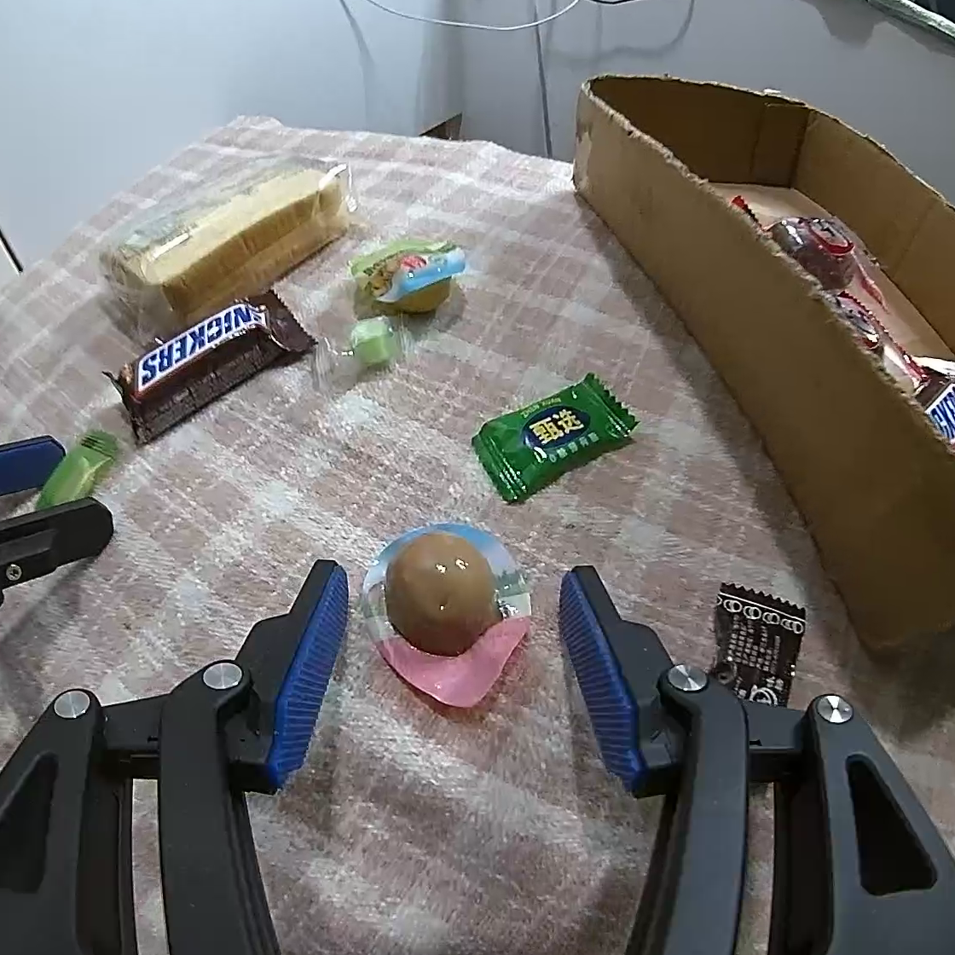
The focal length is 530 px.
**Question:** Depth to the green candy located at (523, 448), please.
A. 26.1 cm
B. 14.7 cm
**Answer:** B. 14.7 cm

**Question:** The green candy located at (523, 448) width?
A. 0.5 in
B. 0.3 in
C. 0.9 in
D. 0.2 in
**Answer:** C. 0.9 in

